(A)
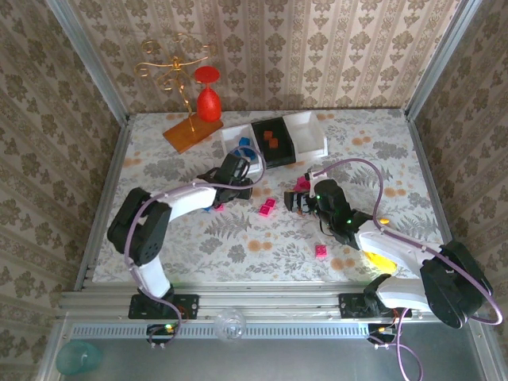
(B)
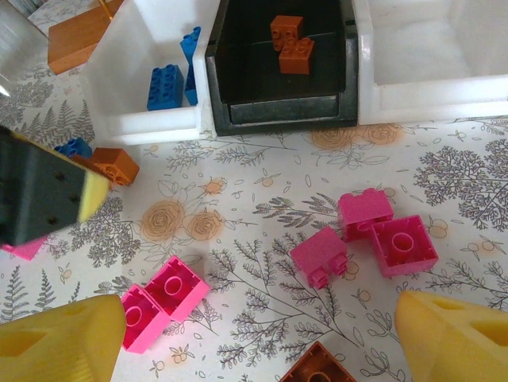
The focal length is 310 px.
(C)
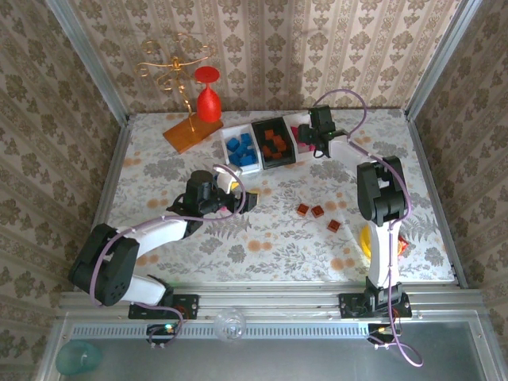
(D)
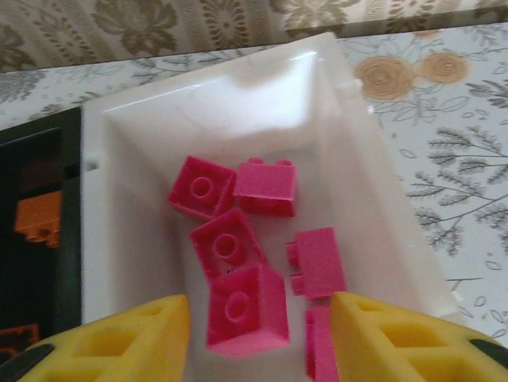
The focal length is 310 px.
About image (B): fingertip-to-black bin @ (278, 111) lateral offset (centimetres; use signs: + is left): -1.9
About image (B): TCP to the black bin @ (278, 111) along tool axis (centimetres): 19.4
